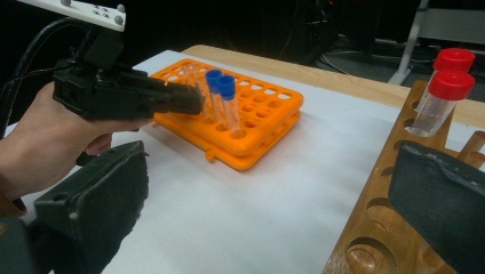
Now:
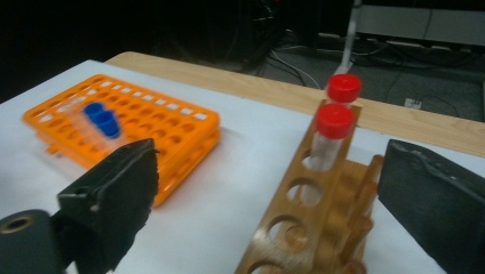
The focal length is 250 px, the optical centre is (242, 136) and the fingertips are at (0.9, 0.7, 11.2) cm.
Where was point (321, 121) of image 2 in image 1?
[438, 83]
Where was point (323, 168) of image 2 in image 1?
[428, 132]
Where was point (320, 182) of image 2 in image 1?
[425, 145]
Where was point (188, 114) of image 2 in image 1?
[272, 94]
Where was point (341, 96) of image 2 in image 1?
[453, 65]
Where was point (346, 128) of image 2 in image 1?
[463, 90]
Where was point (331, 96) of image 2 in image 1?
[440, 67]
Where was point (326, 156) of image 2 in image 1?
[434, 121]
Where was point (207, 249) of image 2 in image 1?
[294, 210]
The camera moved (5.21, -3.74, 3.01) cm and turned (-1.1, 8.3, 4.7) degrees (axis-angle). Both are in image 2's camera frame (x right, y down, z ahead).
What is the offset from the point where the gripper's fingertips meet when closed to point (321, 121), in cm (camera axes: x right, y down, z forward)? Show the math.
Match in image 1: (438, 83)
Lens distortion: small
Without the rotation = (438, 83) rotated by (1.1, -8.3, -4.7) degrees = (381, 70)
Shift in x = 381 - 321 = 60 px
Pixels from centre = 381 - 242 = 139 px
Depth = (focal length × move right - pixels from centre × move ahead) / shift = (250 × 5.21 - 139 × 3.01) / 60 = (1302.5 - 418.39) / 60 = 884.11 / 60 = 14.7 cm
Right of the camera = (x - centre x) × depth / focal length = (321 - 242) × 14.7 / 250 = 4.6 cm
Down from the camera = (y - centre y) × depth / focal length = (121 - 136) × 14.7 / 250 = -0.9 cm
Offset = (right, down, depth) - fingertips = (4.6, -0.9, 14.7) - (0.9, 0.7, 11.2) = (3.7, -1.6, 3.5) cm
Between the fingers? no
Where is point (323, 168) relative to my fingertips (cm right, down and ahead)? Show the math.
Match in image 1: (428, 132)
Lens distortion: small
Without the rotation = (428, 132) rotated by (1.1, -8.3, -4.7) degrees = (376, 115)
Shift in x = 376 - 323 = 53 px
Pixels from centre = 376 - 242 = 134 px
Depth = (focal length × move right - pixels from centre × move ahead) / shift = (250 × 5.21 - 134 × 3.01) / 53 = (1302.5 - 403.34) / 53 = 899.16 / 53 = 17.0 cm
Right of the camera = (x - centre x) × depth / focal length = (323 - 242) × 17.0 / 250 = 5.5 cm
Down from the camera = (y - centre y) × depth / focal length = (168 - 136) × 17.0 / 250 = 2.2 cm
Offset = (right, down, depth) - fingertips = (5.5, 2.2, 17.0) - (0.9, 0.7, 11.2) = (4.6, 1.5, 5.8) cm
Between the fingers? no
